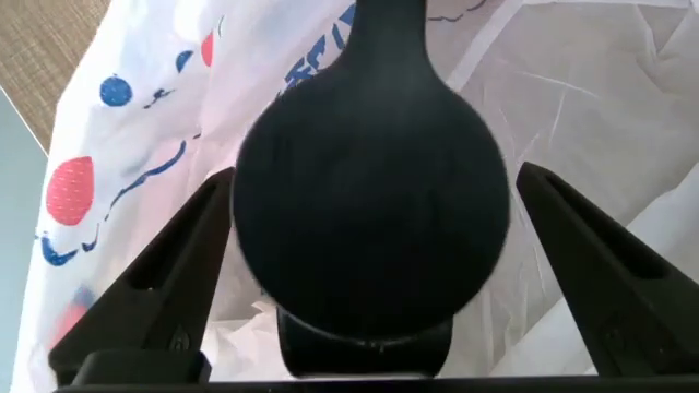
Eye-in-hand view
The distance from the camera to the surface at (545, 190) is 106 mm.
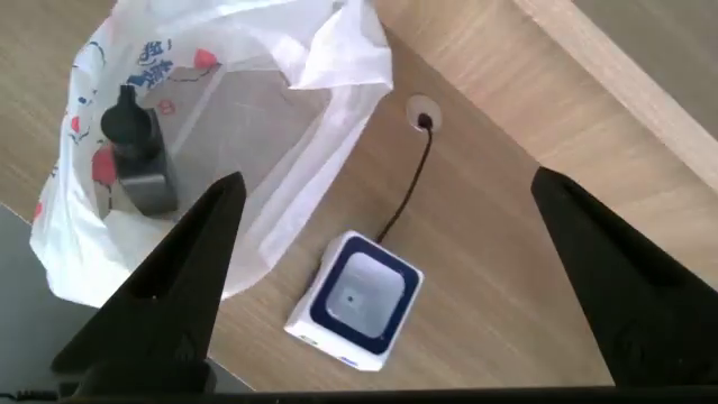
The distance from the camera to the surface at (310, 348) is 376 mm.
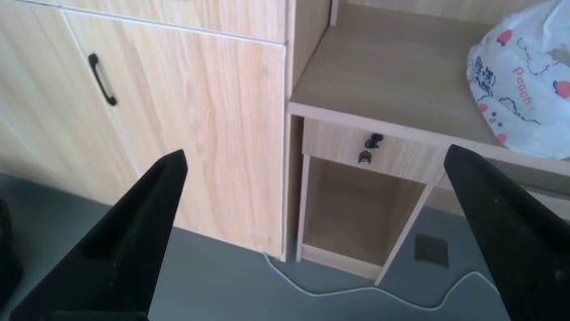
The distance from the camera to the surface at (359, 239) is 977 mm.
